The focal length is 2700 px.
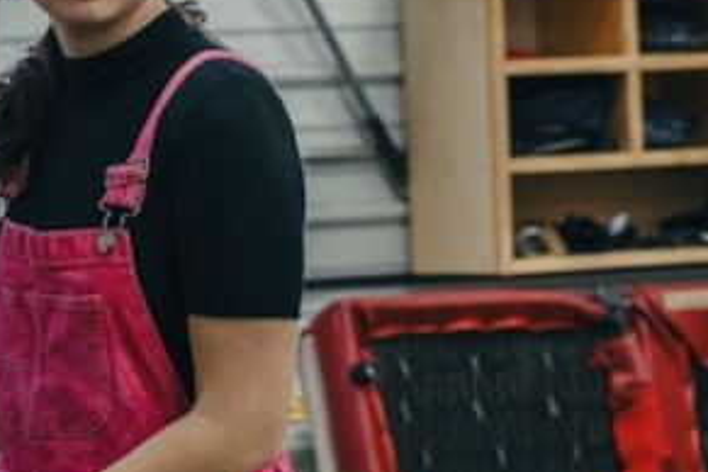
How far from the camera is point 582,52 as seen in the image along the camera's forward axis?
6.86 metres

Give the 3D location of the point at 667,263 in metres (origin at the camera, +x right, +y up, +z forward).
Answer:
(0.78, -0.07, 6.70)

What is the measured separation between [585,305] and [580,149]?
2.76 feet

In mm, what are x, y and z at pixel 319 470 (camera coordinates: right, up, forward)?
(-72, -496, 5699)

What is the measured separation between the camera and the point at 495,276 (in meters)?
6.55

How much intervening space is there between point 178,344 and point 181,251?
0.33ft

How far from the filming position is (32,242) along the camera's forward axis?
2.70 meters

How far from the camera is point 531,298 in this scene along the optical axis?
5.86m

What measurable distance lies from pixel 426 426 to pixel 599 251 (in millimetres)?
1133

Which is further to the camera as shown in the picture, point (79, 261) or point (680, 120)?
point (680, 120)

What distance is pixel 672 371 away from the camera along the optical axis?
5.96 m

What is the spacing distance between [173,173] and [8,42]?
154 inches

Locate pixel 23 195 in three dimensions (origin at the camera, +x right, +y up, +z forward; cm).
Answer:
(-34, 4, 276)

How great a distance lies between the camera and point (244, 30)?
21.9ft

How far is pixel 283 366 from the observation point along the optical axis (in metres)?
2.61

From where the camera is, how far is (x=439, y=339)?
5.79 metres

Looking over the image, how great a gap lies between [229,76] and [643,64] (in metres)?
4.12

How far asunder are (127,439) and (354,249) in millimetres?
4116

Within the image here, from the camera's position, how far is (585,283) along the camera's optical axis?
688 cm

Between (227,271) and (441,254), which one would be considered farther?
(441,254)

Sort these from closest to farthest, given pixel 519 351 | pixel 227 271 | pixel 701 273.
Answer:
pixel 227 271 < pixel 519 351 < pixel 701 273

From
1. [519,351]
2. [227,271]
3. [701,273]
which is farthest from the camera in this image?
[701,273]

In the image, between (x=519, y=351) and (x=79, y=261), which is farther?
(x=519, y=351)
